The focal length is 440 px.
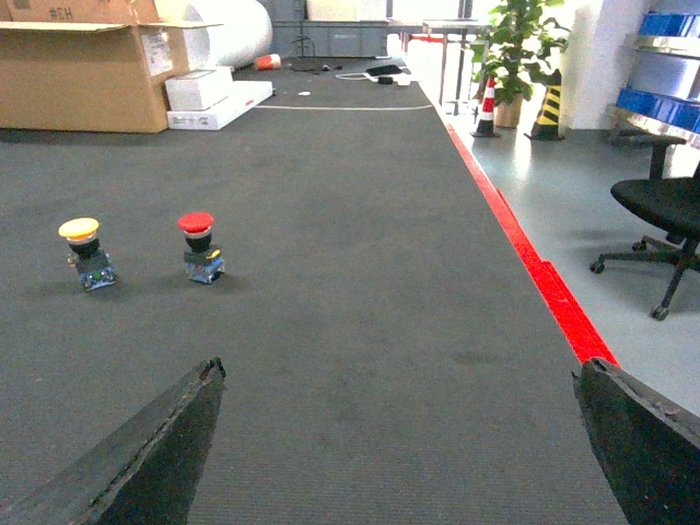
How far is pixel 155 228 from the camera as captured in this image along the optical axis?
2.180 feet

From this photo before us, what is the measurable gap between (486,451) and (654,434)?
282 mm

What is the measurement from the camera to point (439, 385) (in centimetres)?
39.0

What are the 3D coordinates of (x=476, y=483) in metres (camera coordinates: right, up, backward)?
(0.085, -0.152, -0.311)

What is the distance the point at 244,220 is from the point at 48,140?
0.730m

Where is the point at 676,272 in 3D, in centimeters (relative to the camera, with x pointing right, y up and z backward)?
(134.5, -0.8, -183.8)

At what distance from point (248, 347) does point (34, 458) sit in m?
0.182

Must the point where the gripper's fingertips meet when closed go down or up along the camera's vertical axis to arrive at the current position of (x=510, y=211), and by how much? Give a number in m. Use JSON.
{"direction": "up", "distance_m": 0.126}

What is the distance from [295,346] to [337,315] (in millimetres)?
65

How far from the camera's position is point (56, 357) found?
416 mm

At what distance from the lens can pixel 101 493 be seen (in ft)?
0.204

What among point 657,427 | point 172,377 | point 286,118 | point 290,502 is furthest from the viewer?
point 286,118

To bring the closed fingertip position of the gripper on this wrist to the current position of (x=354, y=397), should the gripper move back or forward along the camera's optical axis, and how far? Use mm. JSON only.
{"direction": "forward", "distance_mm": 276}

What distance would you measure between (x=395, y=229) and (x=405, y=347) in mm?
280

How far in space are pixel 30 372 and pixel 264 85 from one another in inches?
53.15

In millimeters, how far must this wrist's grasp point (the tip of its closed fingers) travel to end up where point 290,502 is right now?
246

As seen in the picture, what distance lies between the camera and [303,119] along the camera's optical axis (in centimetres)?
127.9

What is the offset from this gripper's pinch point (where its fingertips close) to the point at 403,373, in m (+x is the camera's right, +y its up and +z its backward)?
(0.033, -0.071, -0.302)

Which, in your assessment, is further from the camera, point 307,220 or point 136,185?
point 136,185

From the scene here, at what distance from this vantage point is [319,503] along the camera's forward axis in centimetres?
29.8

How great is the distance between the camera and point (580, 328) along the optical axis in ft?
1.539

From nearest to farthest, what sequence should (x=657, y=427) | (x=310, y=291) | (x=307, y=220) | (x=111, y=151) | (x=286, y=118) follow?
(x=657, y=427)
(x=310, y=291)
(x=307, y=220)
(x=111, y=151)
(x=286, y=118)

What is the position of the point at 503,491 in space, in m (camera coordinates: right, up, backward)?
(0.103, -0.155, -0.306)

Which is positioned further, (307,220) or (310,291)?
(307,220)

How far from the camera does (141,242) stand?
0.620 metres

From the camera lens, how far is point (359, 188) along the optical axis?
0.822 m

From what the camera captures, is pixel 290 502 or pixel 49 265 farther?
pixel 49 265
